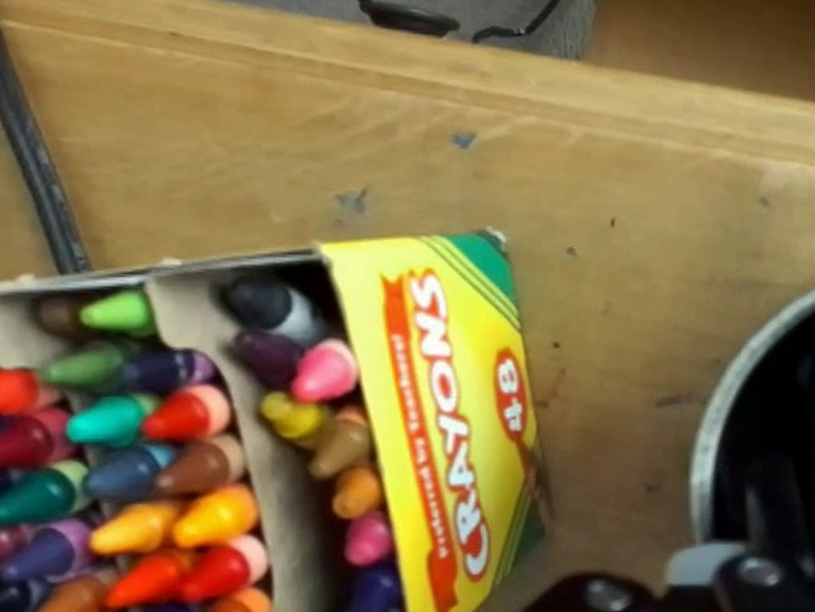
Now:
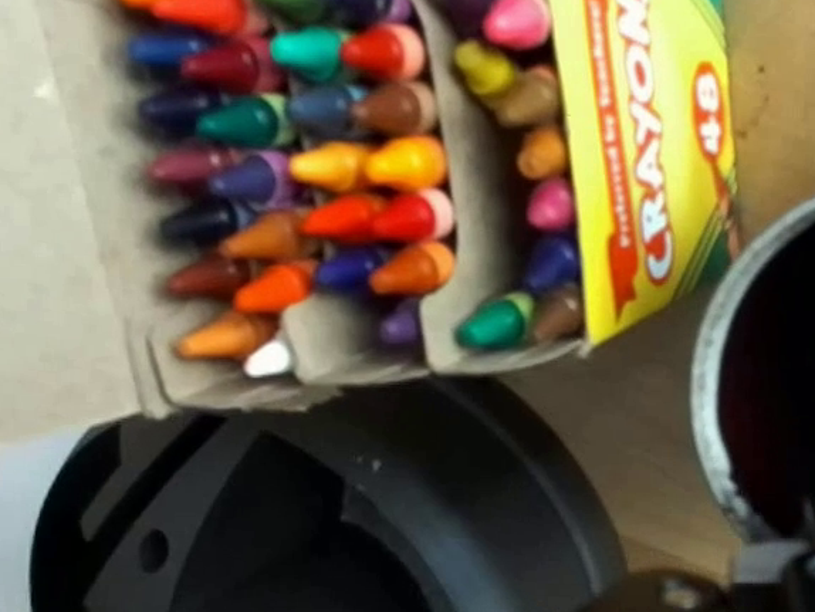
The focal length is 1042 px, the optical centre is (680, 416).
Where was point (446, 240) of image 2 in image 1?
[261, 585]
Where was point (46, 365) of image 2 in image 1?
out of view
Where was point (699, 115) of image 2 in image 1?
[501, 400]
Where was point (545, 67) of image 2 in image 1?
[355, 409]
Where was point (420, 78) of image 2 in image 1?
[227, 431]
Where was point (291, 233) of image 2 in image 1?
[93, 604]
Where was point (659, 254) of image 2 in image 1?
[476, 551]
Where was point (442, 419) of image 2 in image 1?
out of view
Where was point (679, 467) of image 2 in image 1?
out of view
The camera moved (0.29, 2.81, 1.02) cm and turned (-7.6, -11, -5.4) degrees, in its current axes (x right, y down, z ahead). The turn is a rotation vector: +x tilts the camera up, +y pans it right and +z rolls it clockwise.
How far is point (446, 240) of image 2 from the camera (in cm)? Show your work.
Same point in image 1: (261, 585)
Lens distortion: small
Corrected for the turn = (261, 585) rotated by (7.6, 11, 5.4) degrees = (476, 411)
Parallax in y = 411 - 240 = 171 px
Pixels from centre = 411 - 416 = -5 px
Depth = (focal length * move down - pixels from centre * move ahead) / parallax = (1042 * 2.81 - (-5) * 1.02) / 171 = (2928.02 - (-5.1)) / 171 = 2933.12 / 171 = 17.2 cm
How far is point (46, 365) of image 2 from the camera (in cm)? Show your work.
Same point in image 1: out of view, so can't triangulate
Depth: about 15.1 cm
